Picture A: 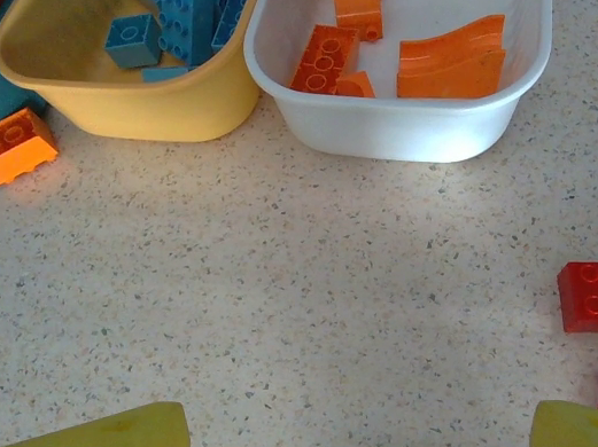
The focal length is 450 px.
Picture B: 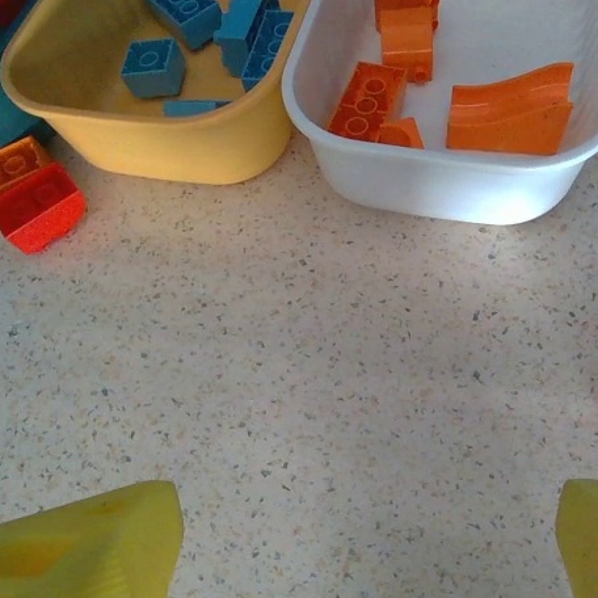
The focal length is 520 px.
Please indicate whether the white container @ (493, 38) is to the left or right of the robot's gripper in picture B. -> right
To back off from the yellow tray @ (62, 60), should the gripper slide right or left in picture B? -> right
